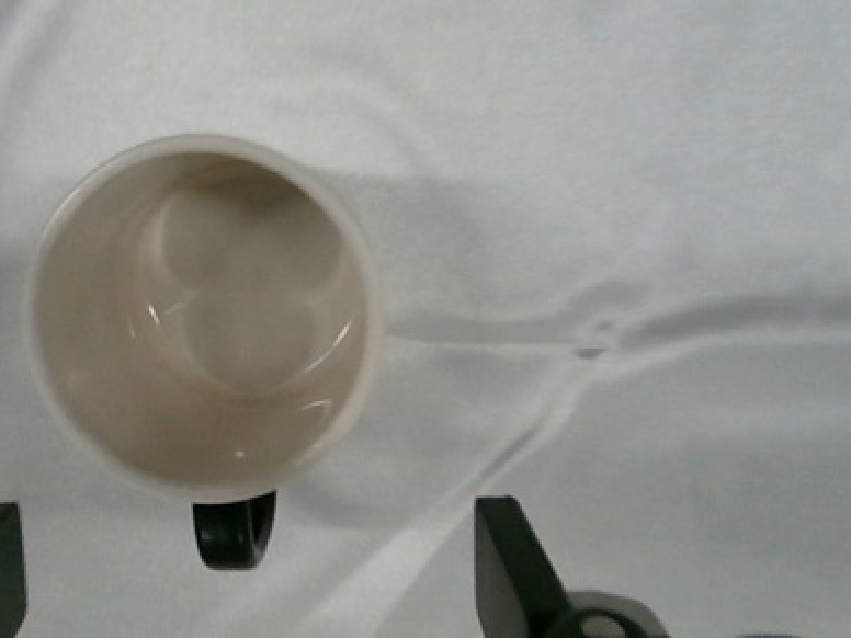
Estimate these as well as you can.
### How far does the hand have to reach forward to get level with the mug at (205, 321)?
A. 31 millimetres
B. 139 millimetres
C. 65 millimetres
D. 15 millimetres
B

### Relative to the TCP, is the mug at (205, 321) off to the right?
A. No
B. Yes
A

